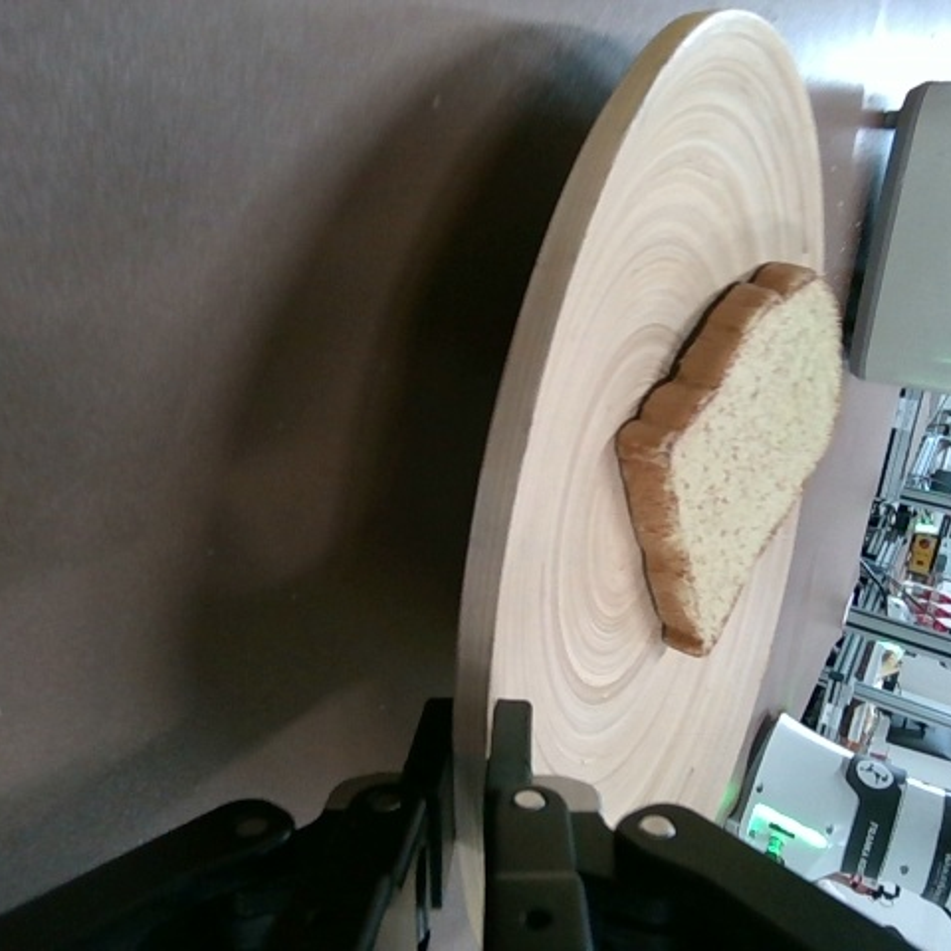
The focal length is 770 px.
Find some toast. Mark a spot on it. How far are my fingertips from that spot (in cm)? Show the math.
Where the fingertips would meet: pixel (475, 774), depth ≈ 16.4 cm
Toast: pixel (743, 458), depth ≈ 28.6 cm
Ahead = object depth - fingertip depth = 28.6 - 16.4 = 12.2 cm
Right of the fingertips ≈ 9.3 cm
Down from the fingertips ≈ -7.2 cm
Distance = √(ahead² + right² + down²) = √(12.2² + 9.3² + (-7.2)²) = 16.9 cm
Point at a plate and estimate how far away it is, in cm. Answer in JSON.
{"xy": [595, 395], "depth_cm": 21.8}
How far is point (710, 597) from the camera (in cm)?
29.5
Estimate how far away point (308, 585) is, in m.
0.166
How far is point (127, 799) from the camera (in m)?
0.139
